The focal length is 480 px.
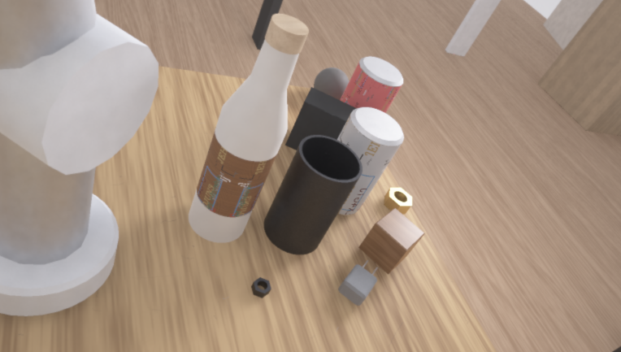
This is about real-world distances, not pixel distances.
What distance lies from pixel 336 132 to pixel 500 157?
6.596 ft

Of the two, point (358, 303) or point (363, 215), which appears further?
point (363, 215)

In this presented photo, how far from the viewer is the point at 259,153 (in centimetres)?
41.2

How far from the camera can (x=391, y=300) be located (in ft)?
1.692

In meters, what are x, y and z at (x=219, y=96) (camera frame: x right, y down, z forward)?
(-0.127, -0.111, 0.673)

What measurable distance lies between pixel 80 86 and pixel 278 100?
17.0cm

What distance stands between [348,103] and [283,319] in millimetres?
323

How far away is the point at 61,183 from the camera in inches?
12.54

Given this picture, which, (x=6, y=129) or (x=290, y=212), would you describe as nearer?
(x=6, y=129)

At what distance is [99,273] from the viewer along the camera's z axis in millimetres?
384

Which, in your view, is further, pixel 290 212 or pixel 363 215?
pixel 363 215

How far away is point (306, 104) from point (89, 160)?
340 mm

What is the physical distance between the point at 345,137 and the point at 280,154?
0.413 ft

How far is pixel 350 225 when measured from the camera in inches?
22.79

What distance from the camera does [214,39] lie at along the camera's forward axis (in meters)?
2.177

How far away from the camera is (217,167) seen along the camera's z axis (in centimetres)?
42.9

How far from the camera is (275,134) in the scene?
407 millimetres

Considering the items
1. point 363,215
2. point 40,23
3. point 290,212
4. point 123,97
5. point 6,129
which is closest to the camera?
point 40,23

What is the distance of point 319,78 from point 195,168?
0.276 metres

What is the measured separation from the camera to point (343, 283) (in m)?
0.487

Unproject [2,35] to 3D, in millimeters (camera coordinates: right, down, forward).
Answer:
(-145, -66, 228)

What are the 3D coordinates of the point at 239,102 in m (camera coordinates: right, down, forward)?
(-0.059, -0.061, 0.396)

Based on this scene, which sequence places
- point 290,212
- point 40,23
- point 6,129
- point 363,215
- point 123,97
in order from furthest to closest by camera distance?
1. point 363,215
2. point 290,212
3. point 123,97
4. point 6,129
5. point 40,23
